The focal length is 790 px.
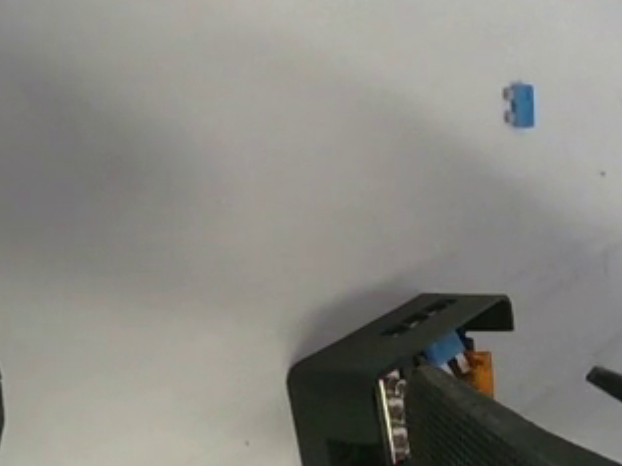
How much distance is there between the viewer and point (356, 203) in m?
0.278

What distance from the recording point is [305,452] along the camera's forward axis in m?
0.252

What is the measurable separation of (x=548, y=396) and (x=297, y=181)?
202 mm

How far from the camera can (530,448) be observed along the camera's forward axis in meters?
0.103

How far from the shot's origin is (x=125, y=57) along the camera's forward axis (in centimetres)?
20.5

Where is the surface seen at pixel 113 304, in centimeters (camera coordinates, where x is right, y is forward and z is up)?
(-5.2, 20.0, -1.9)

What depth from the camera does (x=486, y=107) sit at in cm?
34.7

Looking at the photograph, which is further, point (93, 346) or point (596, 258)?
point (596, 258)

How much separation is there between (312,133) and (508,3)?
0.489 ft

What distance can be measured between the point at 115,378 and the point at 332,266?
0.305 feet

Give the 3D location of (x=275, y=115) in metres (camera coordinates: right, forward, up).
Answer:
(-0.012, 0.249, 0.036)

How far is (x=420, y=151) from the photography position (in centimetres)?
30.9

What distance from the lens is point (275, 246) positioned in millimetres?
248

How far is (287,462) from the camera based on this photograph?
9.83 inches

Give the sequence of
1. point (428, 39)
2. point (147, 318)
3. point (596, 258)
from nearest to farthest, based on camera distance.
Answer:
point (147, 318) → point (428, 39) → point (596, 258)

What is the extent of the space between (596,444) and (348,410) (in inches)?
9.68

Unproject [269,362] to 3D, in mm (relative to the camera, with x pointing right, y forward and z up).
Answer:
(-13, 244, -40)

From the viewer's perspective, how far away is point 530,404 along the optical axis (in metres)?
0.376

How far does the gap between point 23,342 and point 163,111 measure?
0.244ft

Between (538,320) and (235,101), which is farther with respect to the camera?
(538,320)

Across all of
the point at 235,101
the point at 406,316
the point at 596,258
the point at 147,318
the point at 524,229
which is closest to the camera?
the point at 147,318

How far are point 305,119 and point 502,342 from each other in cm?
15.4

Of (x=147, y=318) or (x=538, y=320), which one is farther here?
(x=538, y=320)
